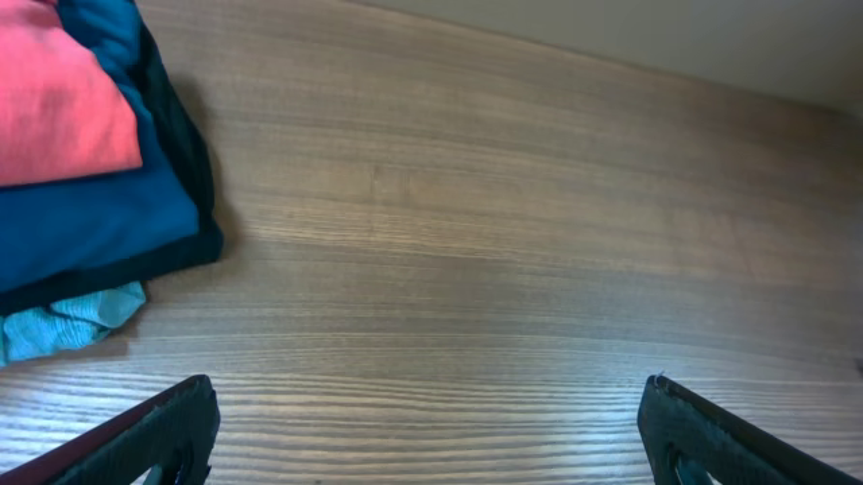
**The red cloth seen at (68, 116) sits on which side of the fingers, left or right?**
Left

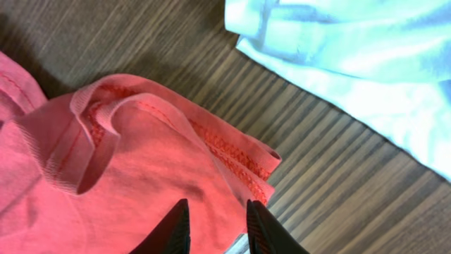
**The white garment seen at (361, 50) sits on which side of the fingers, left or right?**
Right

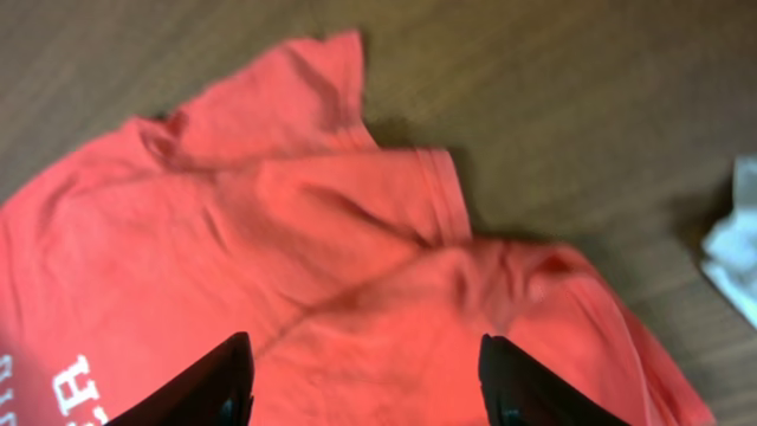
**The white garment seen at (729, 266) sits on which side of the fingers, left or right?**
Right

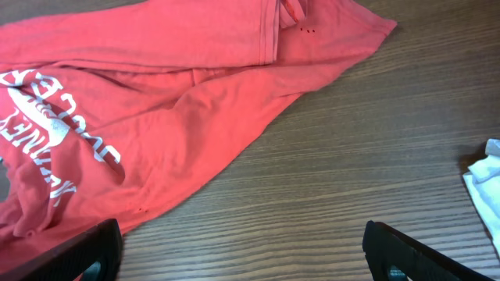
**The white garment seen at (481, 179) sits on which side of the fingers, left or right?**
Right

